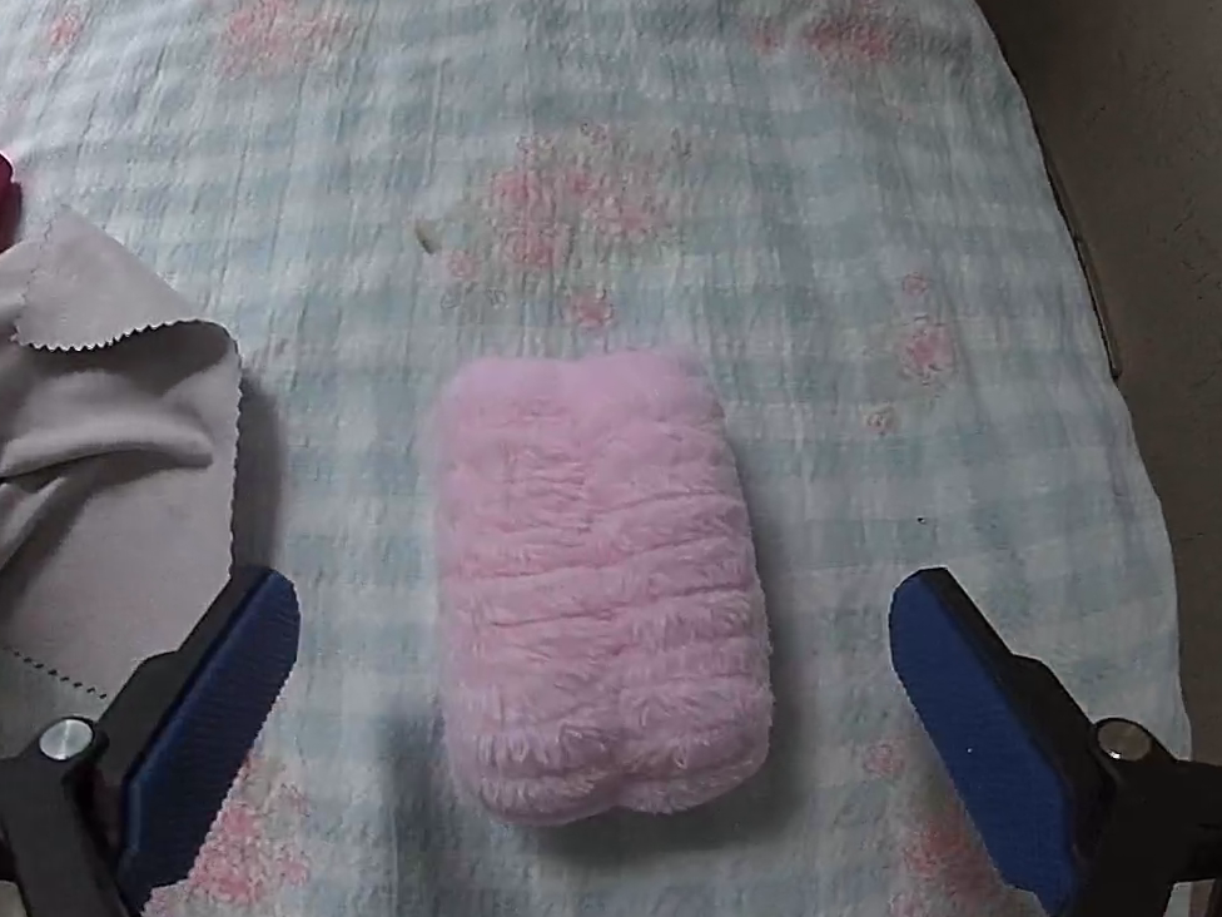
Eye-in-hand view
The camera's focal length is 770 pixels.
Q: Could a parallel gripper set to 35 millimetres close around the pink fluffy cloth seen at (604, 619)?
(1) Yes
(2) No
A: 2
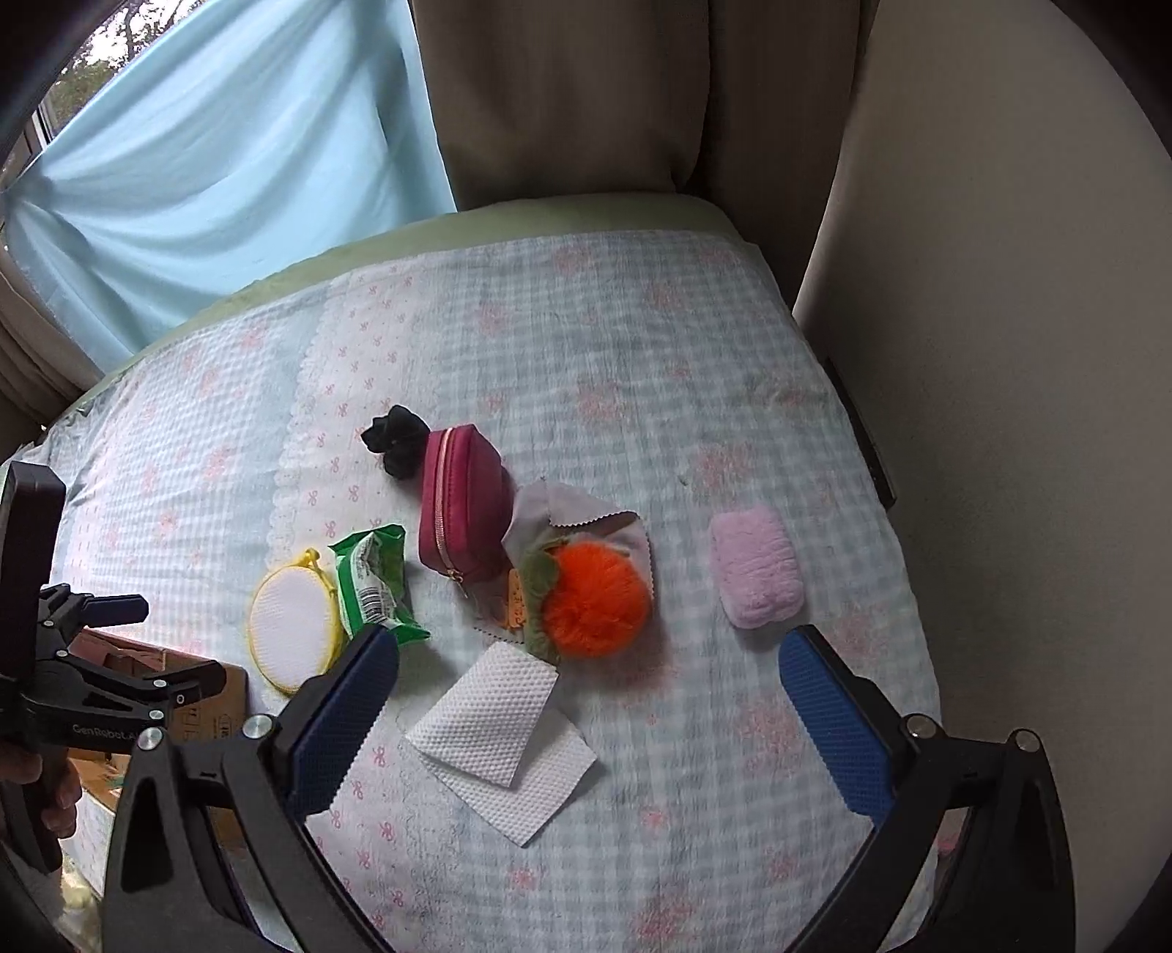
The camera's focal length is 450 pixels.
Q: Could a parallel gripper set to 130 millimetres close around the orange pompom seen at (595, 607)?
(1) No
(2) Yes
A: 2
